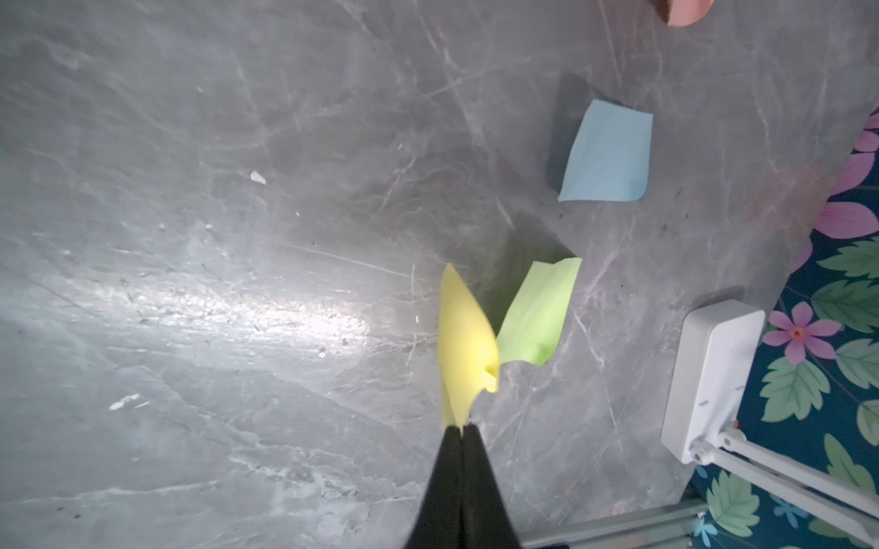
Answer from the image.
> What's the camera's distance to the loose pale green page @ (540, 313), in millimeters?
200 mm
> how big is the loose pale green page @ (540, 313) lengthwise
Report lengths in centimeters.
6.4 cm
